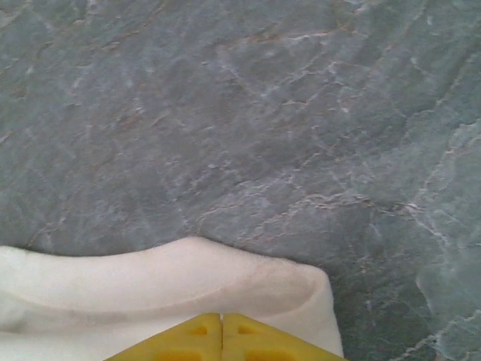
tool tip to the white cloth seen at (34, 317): 4.8 inches
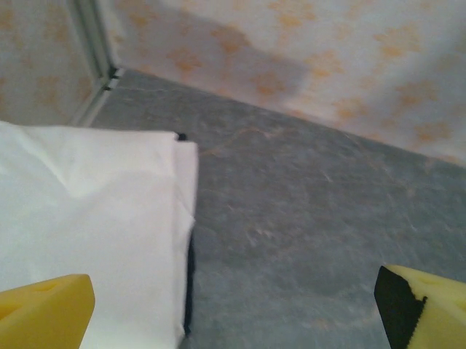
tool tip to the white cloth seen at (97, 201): 8.0 inches
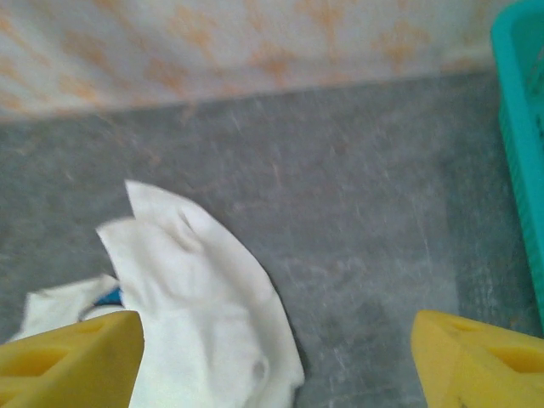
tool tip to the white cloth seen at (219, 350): 8.5 inches
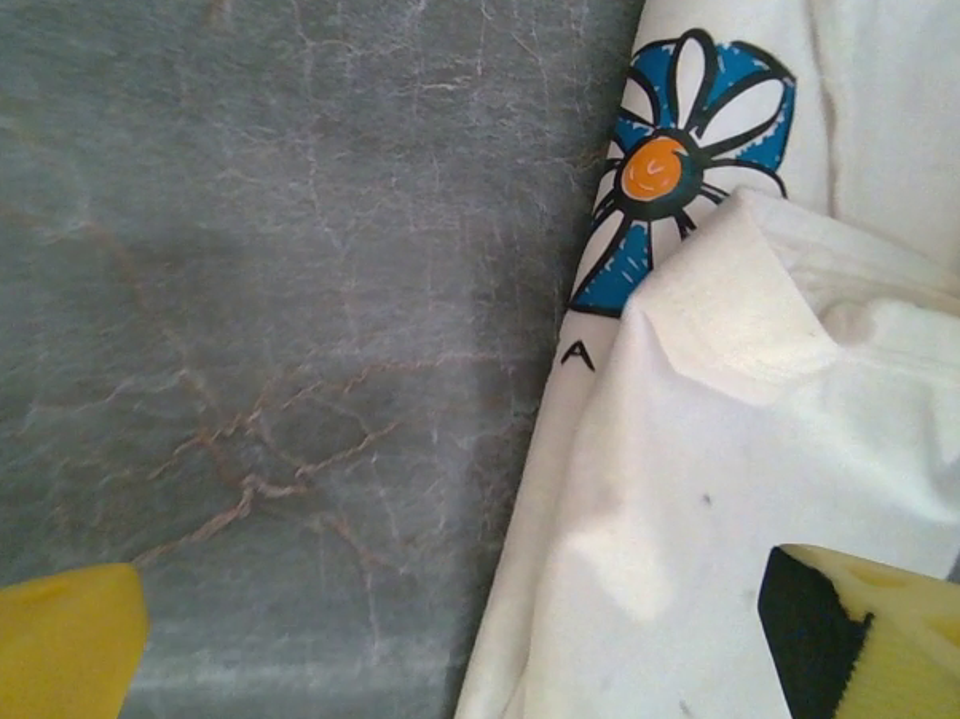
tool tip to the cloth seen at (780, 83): 5.7 inches
